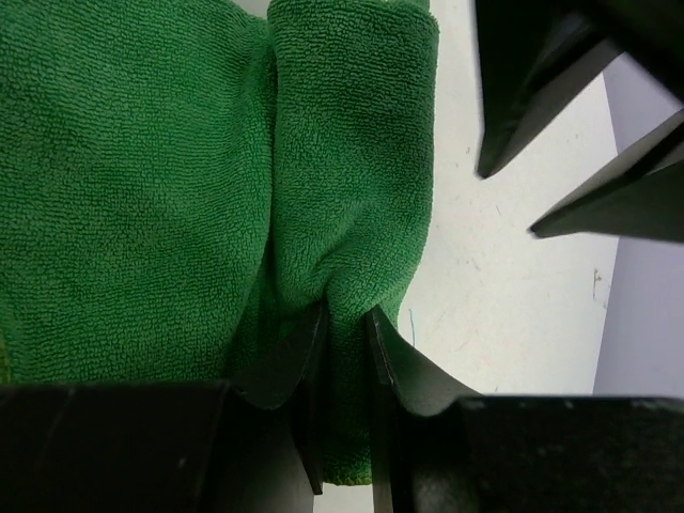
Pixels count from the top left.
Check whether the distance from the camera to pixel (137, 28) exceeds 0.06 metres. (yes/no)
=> Yes.
